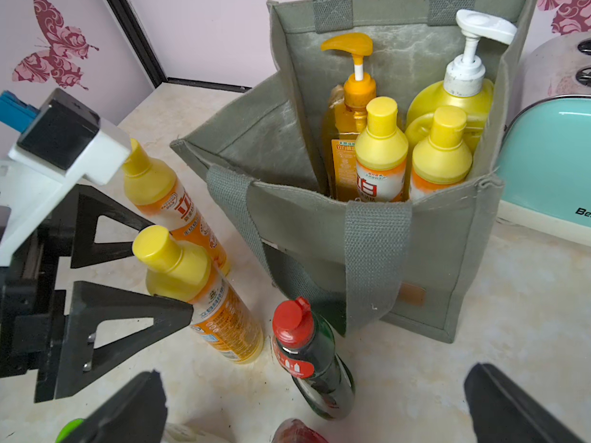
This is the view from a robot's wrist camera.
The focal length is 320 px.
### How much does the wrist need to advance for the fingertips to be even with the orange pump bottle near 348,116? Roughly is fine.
0.31 m.

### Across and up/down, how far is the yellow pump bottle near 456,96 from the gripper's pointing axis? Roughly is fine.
Right by 0.14 m, then up by 0.03 m.

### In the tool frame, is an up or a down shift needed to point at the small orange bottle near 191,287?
Down.

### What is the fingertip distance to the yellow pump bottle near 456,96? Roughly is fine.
0.31 m.

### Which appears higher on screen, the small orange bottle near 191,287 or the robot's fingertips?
The small orange bottle near 191,287.

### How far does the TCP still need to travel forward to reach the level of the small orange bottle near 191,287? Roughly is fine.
0.15 m.

